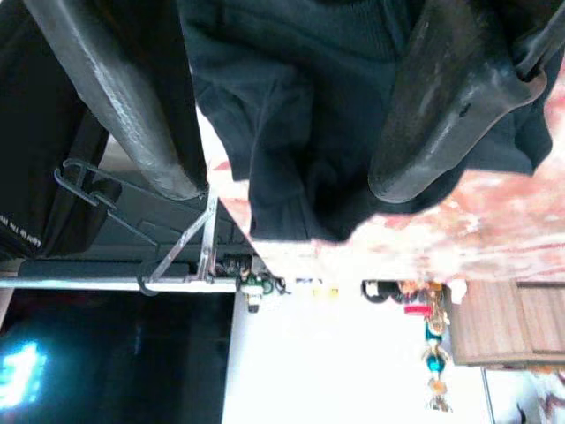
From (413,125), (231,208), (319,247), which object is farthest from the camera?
(319,247)

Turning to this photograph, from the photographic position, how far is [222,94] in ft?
0.767

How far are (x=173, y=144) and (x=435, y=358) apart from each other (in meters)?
1.461

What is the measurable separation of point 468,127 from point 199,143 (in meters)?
0.066

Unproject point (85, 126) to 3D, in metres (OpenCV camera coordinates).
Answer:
(-0.484, -0.225, 0.854)

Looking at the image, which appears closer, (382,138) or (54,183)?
(382,138)

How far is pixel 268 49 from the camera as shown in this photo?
0.194m

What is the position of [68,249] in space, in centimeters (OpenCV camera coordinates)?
(-49.4, 7.2, 80.4)

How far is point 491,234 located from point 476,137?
51.4 cm

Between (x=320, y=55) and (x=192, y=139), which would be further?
(x=320, y=55)

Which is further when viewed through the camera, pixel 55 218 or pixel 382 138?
pixel 55 218

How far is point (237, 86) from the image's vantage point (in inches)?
8.34

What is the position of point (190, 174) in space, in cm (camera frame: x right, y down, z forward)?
(-2.2, -1.1, 8.4)

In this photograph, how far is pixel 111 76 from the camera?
0.188 ft

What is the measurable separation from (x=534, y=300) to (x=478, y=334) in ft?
1.044

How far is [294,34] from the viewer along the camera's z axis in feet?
0.610

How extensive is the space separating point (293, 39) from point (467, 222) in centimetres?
37.9

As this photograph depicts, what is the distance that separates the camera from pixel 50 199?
2.589ft

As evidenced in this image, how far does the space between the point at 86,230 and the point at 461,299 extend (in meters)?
1.177

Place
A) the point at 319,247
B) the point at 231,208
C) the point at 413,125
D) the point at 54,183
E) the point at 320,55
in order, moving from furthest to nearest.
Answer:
1. the point at 54,183
2. the point at 319,247
3. the point at 231,208
4. the point at 320,55
5. the point at 413,125

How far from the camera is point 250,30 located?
0.190 metres

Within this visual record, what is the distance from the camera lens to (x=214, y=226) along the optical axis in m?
0.797

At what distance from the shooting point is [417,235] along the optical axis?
52.1cm
